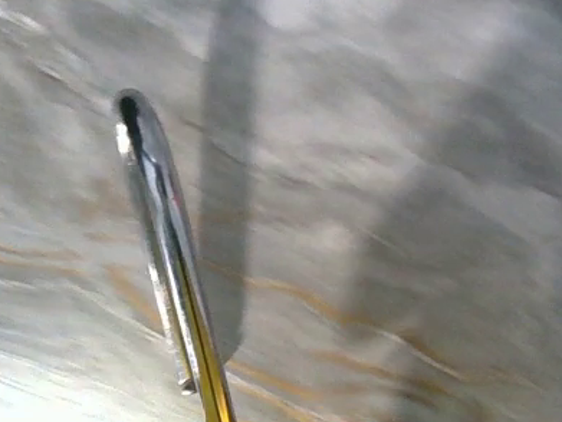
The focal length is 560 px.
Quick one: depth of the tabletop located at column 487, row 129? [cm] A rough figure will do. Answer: 8 cm
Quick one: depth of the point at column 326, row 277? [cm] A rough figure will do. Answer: 9 cm
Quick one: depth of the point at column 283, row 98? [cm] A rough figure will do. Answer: 8 cm
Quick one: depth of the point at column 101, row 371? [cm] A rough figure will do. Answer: 11 cm
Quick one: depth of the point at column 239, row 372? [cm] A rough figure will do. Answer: 10 cm
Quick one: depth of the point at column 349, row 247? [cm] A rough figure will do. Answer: 9 cm
